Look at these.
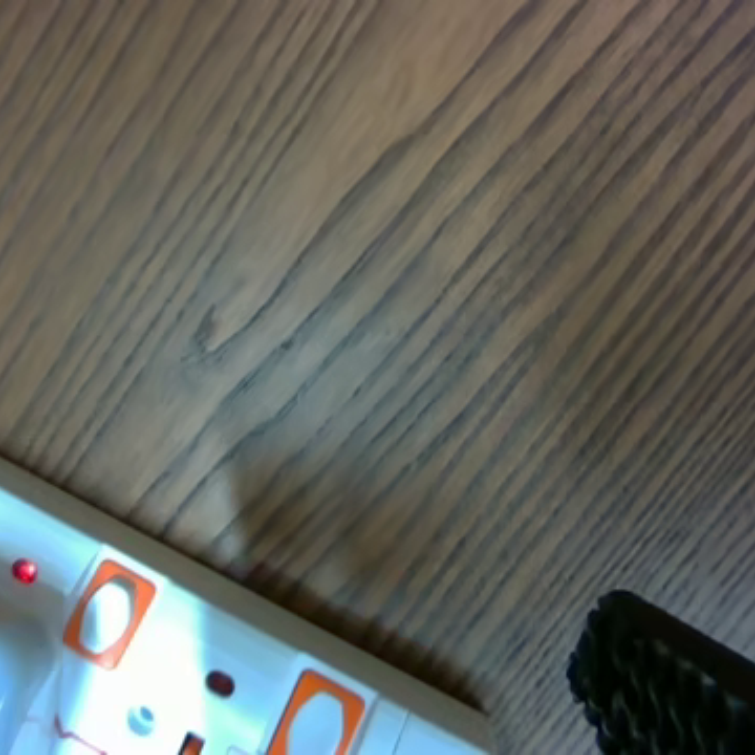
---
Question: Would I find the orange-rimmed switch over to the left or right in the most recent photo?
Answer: Left

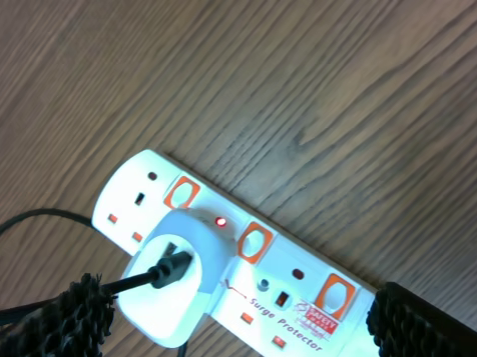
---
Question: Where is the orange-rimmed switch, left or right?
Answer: Right

